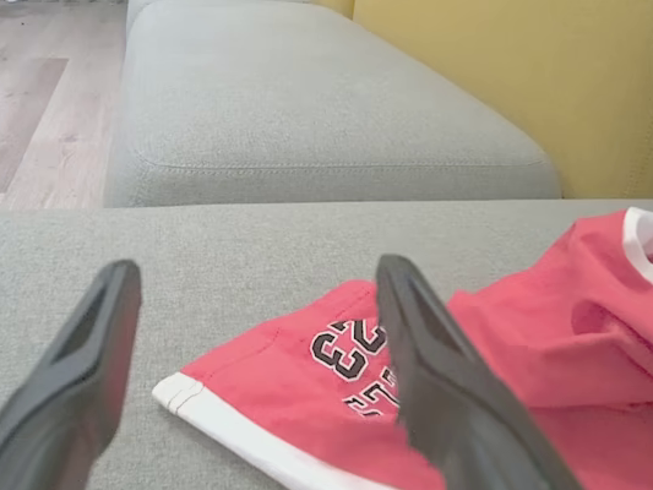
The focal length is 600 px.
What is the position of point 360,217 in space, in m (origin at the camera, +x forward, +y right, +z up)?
(0.495, 0.027, 0.023)

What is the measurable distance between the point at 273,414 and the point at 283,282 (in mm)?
126

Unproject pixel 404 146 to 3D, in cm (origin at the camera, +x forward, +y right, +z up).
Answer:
(73.1, 9.3, 11.9)

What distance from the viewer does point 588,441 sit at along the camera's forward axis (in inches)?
10.14

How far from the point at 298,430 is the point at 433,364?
19.7 centimetres

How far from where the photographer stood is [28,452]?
67mm

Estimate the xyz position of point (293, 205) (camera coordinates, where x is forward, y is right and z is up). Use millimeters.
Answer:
(515, -29, 34)

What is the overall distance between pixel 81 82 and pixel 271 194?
1625mm

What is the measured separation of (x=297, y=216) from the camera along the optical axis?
48.6 centimetres

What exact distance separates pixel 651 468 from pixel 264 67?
2.532ft

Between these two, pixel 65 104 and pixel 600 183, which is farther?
pixel 65 104

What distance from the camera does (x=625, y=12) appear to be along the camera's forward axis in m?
0.742

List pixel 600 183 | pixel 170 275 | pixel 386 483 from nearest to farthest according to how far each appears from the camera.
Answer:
pixel 386 483
pixel 170 275
pixel 600 183

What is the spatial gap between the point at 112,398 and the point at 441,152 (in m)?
0.691

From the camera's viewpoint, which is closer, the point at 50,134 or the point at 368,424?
the point at 368,424

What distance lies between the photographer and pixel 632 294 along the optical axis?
263 millimetres

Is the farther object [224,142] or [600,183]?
[600,183]

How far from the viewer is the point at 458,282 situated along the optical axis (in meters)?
0.402

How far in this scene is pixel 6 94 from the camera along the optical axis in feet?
5.883

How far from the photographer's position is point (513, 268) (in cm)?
42.5

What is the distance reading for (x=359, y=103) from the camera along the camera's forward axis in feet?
2.602

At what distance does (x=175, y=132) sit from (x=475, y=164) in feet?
1.191

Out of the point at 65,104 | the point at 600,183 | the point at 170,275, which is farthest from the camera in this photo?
the point at 65,104
